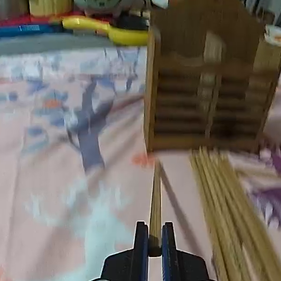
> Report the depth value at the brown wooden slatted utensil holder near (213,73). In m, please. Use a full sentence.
From the viewpoint of this photo, the brown wooden slatted utensil holder near (213,73) is 0.289m away.
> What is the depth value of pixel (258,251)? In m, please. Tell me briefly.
The z-distance from the camera to pixel (258,251) is 0.231m.
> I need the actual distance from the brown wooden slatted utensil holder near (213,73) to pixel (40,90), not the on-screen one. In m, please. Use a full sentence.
In the real scene, the brown wooden slatted utensil holder near (213,73) and pixel (40,90) are separated by 0.288m, point to point.
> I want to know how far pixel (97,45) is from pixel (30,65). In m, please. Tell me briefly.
The straight-line distance between pixel (97,45) and pixel (30,65) is 0.206m.
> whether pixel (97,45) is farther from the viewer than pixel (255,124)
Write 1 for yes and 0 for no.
1
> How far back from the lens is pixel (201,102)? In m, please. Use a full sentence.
Seen from the camera, pixel (201,102) lies at a depth of 0.309m.
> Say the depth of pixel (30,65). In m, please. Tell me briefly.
In camera coordinates, pixel (30,65) has a depth of 0.516m.
